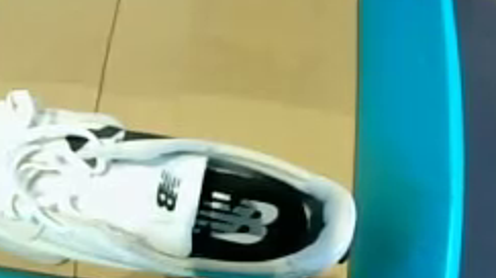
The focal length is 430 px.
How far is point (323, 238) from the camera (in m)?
0.21
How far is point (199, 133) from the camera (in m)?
0.33
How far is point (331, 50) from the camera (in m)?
0.35
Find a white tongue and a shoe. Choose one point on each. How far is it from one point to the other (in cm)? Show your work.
White tongue: at (141, 199), depth ≈ 21.7 cm
Shoe: at (50, 184), depth ≈ 22.5 cm
Difference in the image plane ≈ 5.7 cm
Depth difference = 22.5 - 21.7 = 0.8 cm
Total distance = √(difference in the image plane² + depth difference²) = √(5.7² + 0.8²) = 5.8 cm
